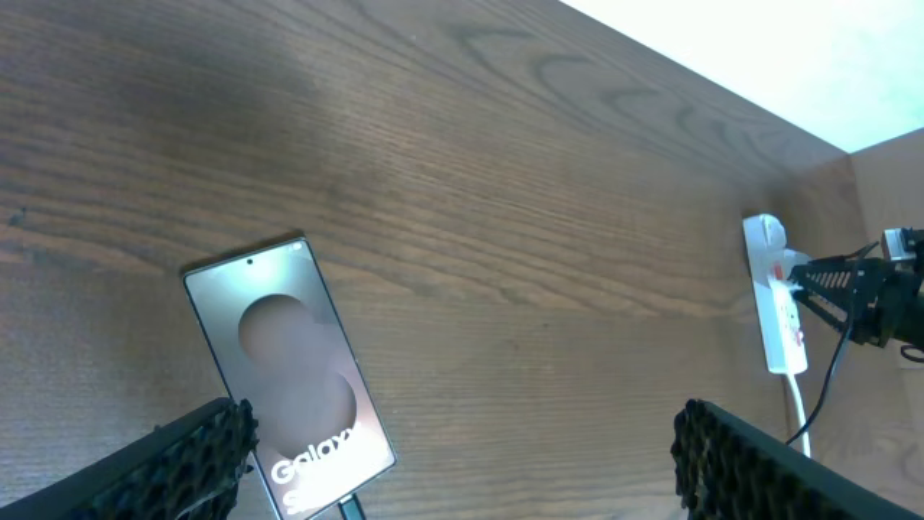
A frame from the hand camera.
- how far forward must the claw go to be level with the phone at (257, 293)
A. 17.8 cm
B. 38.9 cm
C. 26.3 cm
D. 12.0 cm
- A
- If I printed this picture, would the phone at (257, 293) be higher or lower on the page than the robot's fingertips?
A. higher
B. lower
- A
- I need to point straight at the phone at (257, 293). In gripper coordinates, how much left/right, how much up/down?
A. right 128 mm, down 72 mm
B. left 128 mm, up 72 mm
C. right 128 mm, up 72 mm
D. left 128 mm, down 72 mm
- D
